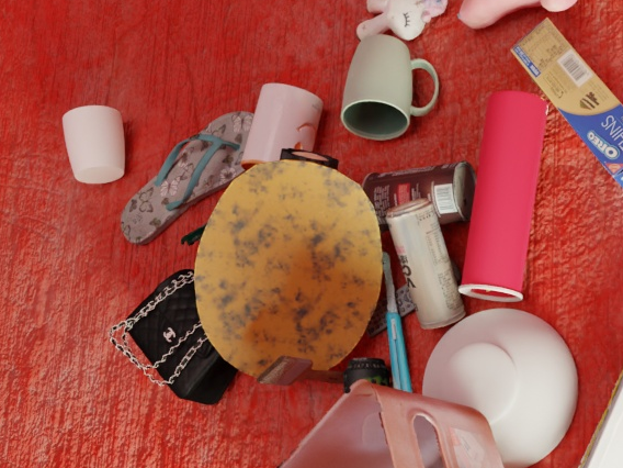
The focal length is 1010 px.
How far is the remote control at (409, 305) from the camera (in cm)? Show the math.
Opposite edges: (367, 323), (453, 323)
Real span across the view ≈ 9.9 cm
Span in pixels = 453 − 367 = 86 px
Distance from the camera = focal length × real span ÷ span in pixels = 1010 × 9.9 ÷ 86 = 116.3 cm
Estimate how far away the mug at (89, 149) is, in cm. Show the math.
Opposite edges: (93, 104), (93, 184)
Real span across the view ≈ 11.3 cm
Span in pixels = 184 − 104 = 80 px
Distance from the camera = focal length × real span ÷ span in pixels = 1010 × 11.3 ÷ 80 = 142.7 cm
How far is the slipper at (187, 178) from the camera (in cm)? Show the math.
Opposite edges: (120, 224), (249, 131)
Real span across the view ≈ 21.3 cm
Span in pixels = √((249 − 120)² + (224 − 131)²) = 159 px
Distance from the camera = focal length × real span ÷ span in pixels = 1010 × 21.3 ÷ 159 = 135.3 cm
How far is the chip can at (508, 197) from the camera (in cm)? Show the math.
Opposite edges: (516, 91), (490, 300)
Real span across the view ≈ 23.0 cm
Span in pixels = √((516 − 490)² + (300 − 91)²) = 211 px
Distance from the camera = focal length × real span ÷ span in pixels = 1010 × 23.0 ÷ 211 = 110.1 cm
